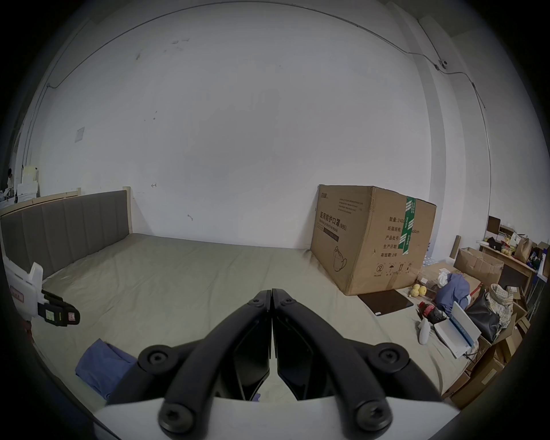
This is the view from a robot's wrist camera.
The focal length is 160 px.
Camera-wise, the point at (x=369, y=292) or the point at (x=307, y=208), which is closer?
point at (x=369, y=292)
Given the point at (x=173, y=198) and the point at (x=359, y=285), return the one farther from the camera.
point at (x=173, y=198)
Given the point at (x=193, y=136) and the point at (x=381, y=146), return the one closer to the camera.
point at (x=193, y=136)
For this image, determine the depth of the point at (x=270, y=185). Use centimetres.
109.5
Give me the direct distance from the point at (x=359, y=285) to the point at (x=381, y=146). Use centimetres.
117.5
